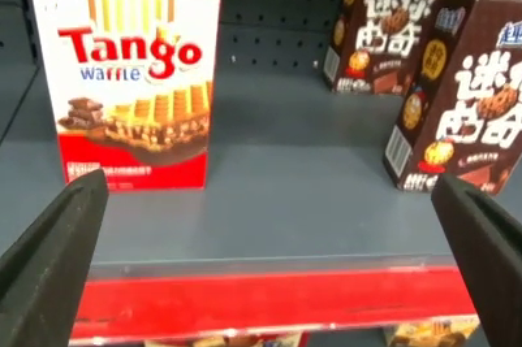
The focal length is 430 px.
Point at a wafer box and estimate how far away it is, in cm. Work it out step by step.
Position in the image: (126, 76)
Endpoints: (46, 77), (214, 77)
Apparent span = 214 - 46 = 168 px
Real span: about 9.7 cm
Distance = focal length * real span / apparent span = 430 * 9.7 / 168 = 24.8 cm
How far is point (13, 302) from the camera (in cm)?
7.7
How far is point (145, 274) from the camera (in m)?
0.255
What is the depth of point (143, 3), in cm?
22.7
